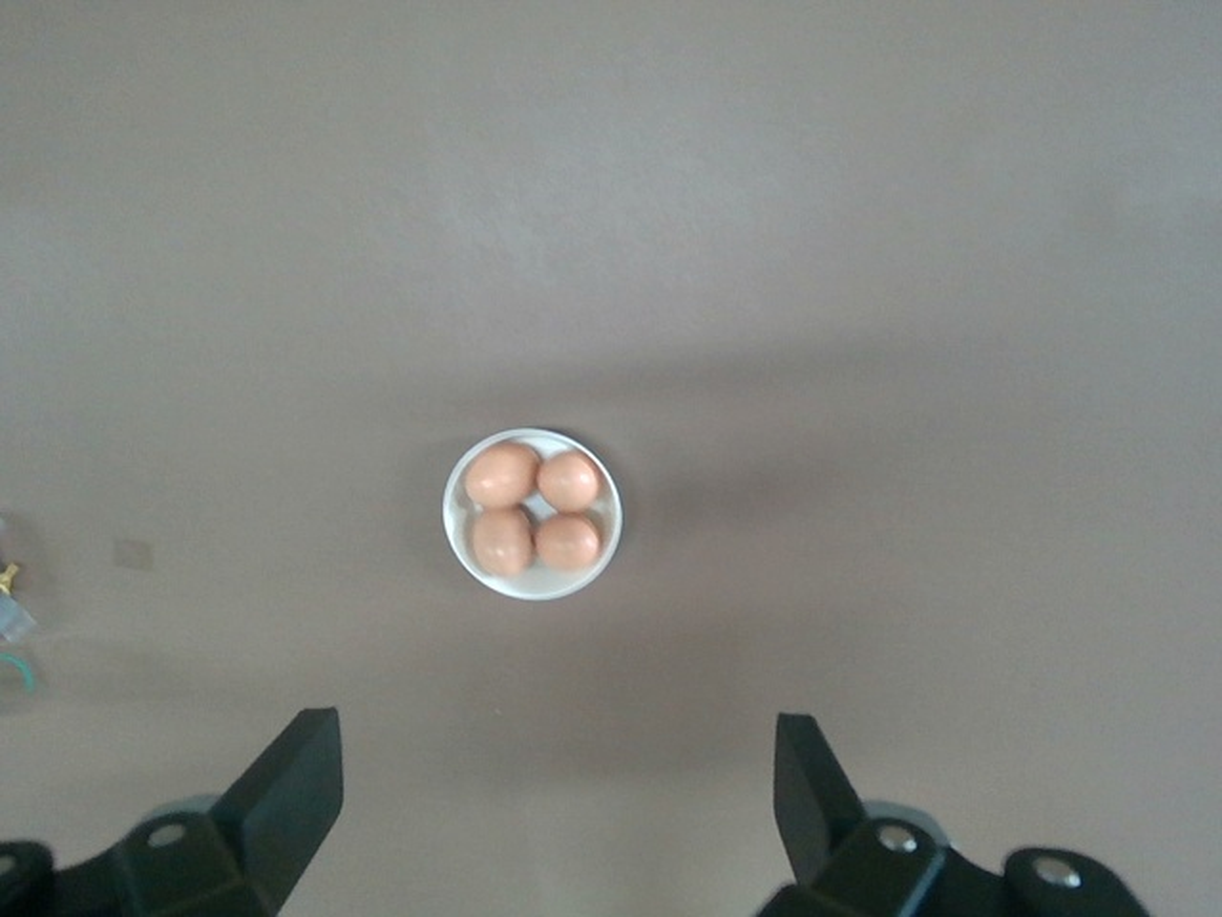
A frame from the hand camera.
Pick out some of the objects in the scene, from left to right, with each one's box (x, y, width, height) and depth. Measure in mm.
- white bowl: [443, 428, 179, 172], 516 mm
- brown egg: [464, 441, 76, 67], 488 mm
- brown egg: [470, 508, 65, 69], 501 mm
- brown egg: [535, 514, 66, 57], 501 mm
- brown egg: [538, 451, 63, 61], 488 mm

